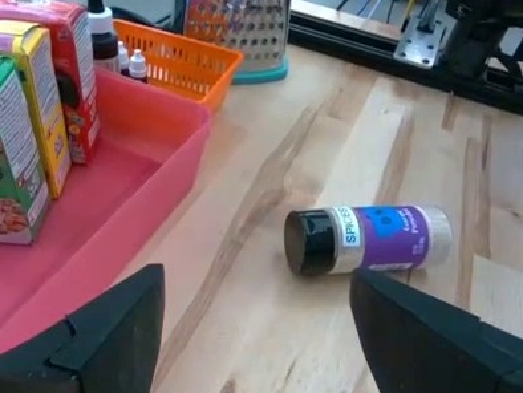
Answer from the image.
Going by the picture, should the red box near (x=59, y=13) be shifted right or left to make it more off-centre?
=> left
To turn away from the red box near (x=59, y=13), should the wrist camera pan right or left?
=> right
